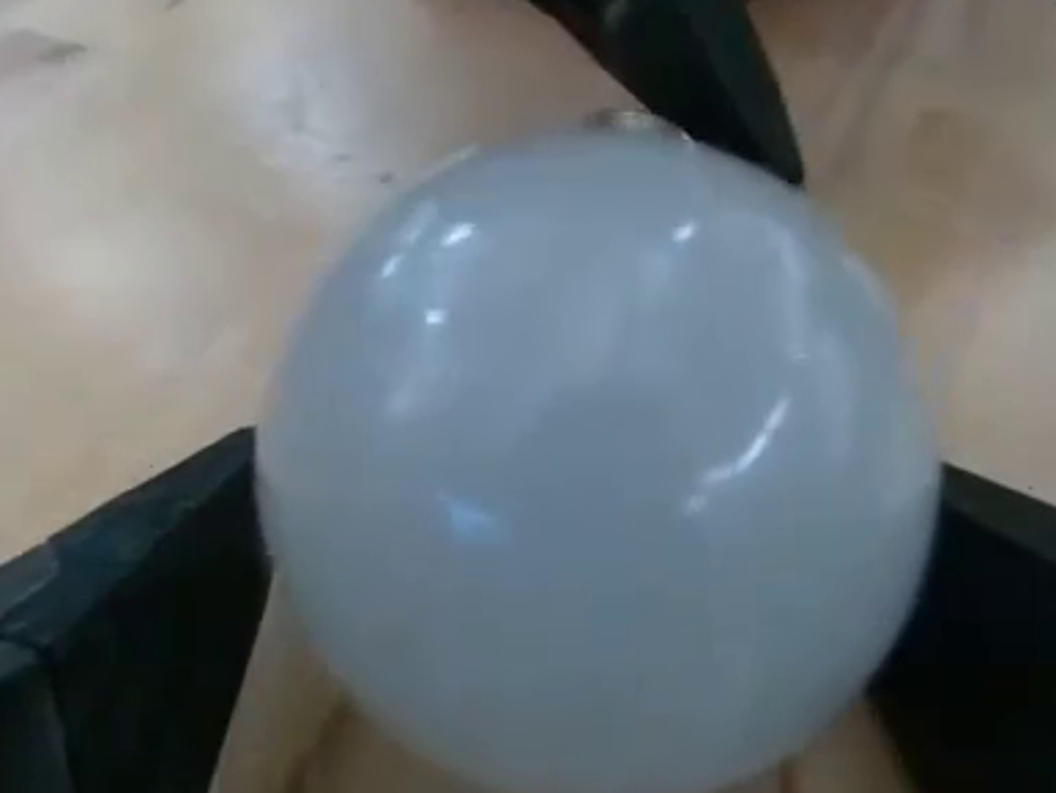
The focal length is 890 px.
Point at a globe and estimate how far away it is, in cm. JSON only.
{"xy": [597, 463], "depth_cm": 6.9}
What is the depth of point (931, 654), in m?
0.084
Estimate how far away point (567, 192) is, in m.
0.080
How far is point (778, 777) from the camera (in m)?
0.089
